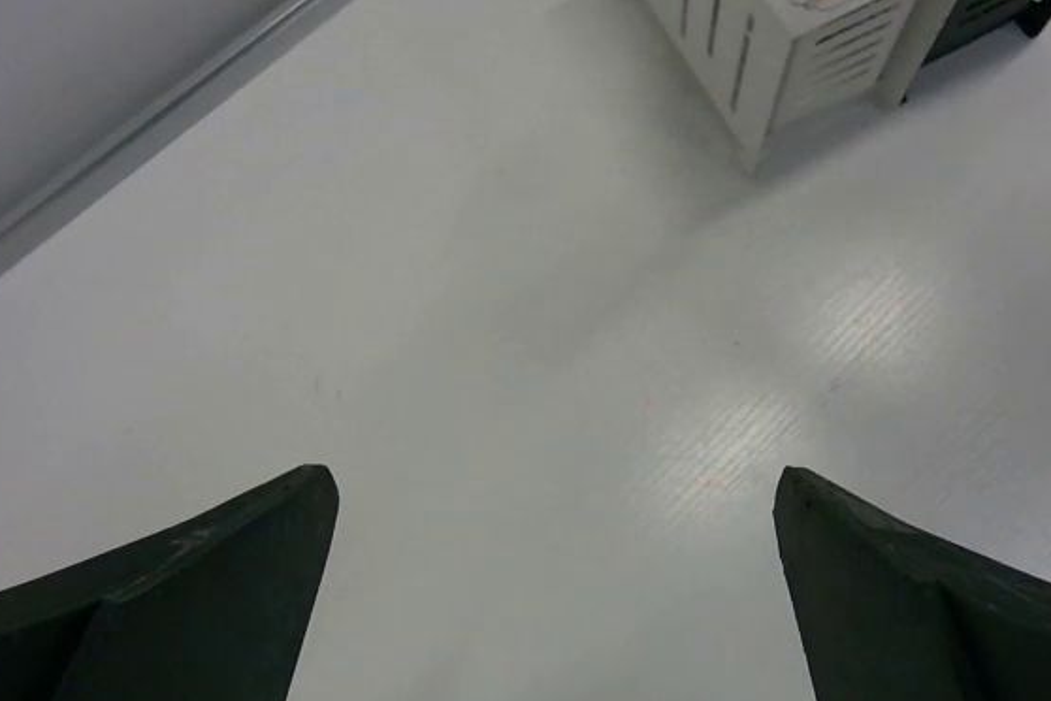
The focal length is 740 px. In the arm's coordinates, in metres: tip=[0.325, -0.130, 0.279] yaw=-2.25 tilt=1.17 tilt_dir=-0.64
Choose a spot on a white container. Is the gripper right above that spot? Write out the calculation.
White container: pixel (801, 51)
Where the gripper would land: (614, 567)
Error right in the image ≈ 0.104 m
Error up in the image ≈ 0.248 m
Image right, in the arm's axes = (cos(yaw), sin(yaw)) = (cos(-2.25), sin(-2.25)) = (-0.628, -0.778)
Image up, in the arm's axes = (-sin(yaw), cos(yaw)) = (0.778, -0.628)
Move = error right × image right + error up × image up = 0.104 × (-0.628, -0.778) + 0.248 × (0.778, -0.628) = (0.128, -0.237) m
New position = tip + move = (0.325, -0.130) + (0.128, -0.237) = (0.453, -0.367) m
Distance to move = √(0.128² + (-0.237)²) = 0.269 m
Lined up (within 0.02 m)? 0.269 ≥ 0.02, so no
